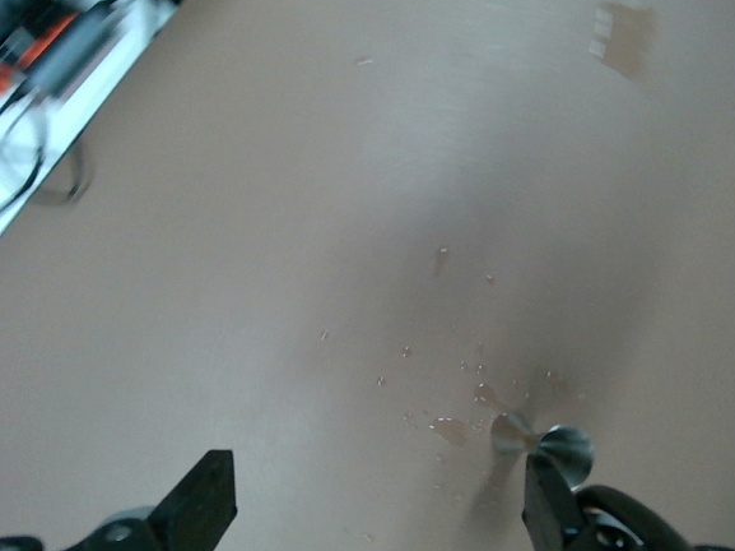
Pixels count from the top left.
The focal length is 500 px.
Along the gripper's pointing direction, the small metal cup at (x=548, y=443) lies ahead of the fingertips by 220 millimetres.
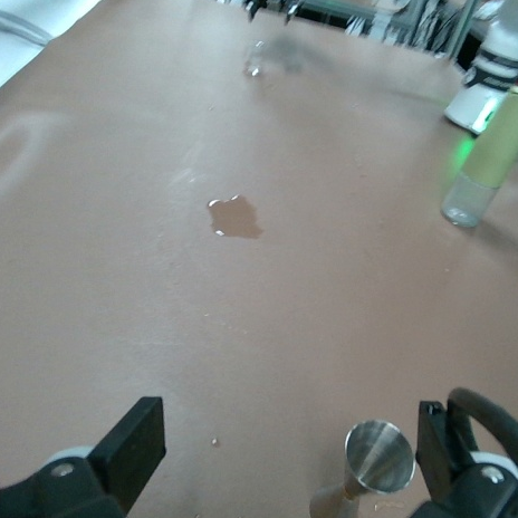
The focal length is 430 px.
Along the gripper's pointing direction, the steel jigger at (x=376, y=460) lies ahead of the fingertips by 129 millimetres.
